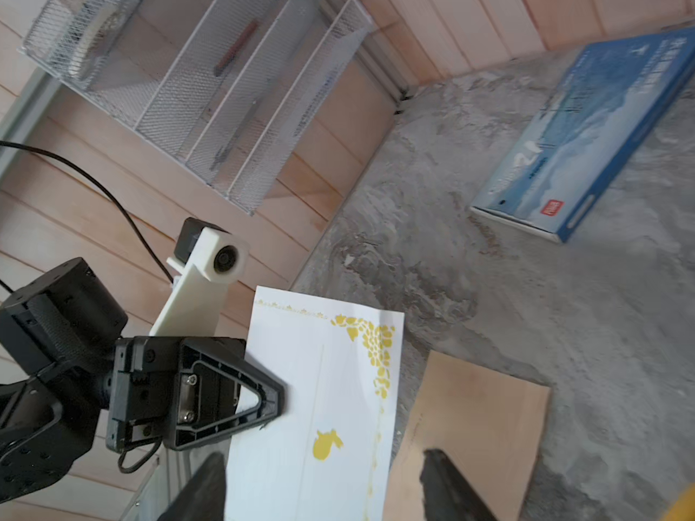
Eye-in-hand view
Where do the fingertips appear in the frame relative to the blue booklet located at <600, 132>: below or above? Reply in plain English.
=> In the frame, the fingertips are below the blue booklet located at <600, 132>.
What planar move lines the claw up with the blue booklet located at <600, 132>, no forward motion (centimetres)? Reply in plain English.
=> 22.2 cm right and 4.7 cm up to line up with the blue booklet located at <600, 132>.
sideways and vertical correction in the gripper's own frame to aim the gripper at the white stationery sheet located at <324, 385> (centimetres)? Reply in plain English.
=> In gripper coordinates, pointing the fingers straight at the white stationery sheet located at <324, 385> calls for a shift of 0.4 cm left and 5.1 cm down.
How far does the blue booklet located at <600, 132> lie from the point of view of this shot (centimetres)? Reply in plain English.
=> The depth is 29.8 cm.
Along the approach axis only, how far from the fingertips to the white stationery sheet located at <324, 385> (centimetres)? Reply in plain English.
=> Around 8.3 cm forward.
